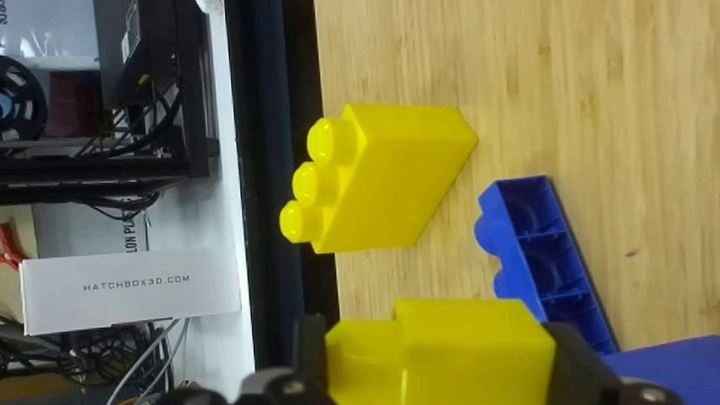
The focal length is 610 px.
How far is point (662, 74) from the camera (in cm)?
26.4
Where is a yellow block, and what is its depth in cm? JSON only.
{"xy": [389, 150], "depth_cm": 35.2}
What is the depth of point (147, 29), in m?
0.680
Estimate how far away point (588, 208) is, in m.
0.306
